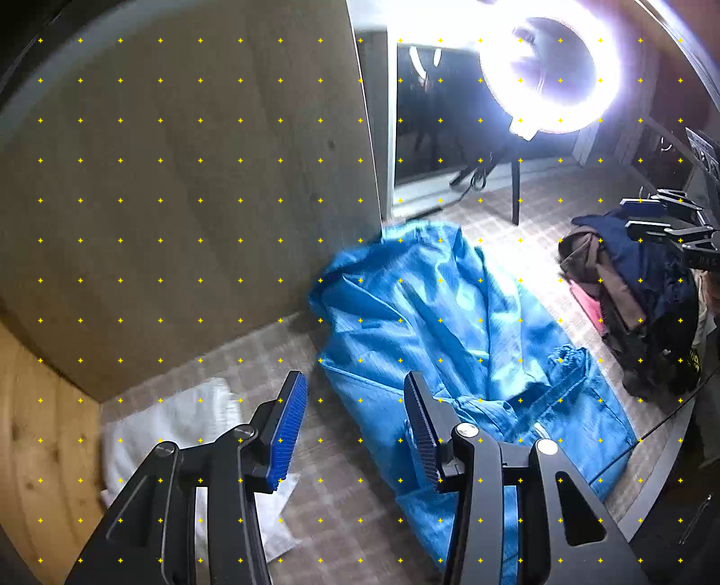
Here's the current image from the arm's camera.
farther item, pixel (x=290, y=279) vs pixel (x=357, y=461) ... Pixel (x=290, y=279).
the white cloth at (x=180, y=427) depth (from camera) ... 0.25 metres.
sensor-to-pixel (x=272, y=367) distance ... 0.32 metres.
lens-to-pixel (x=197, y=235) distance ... 0.28 metres.
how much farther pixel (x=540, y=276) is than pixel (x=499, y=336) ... 0.05 metres.
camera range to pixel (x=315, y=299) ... 0.37 metres.
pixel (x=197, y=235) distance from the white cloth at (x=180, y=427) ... 0.23 metres.
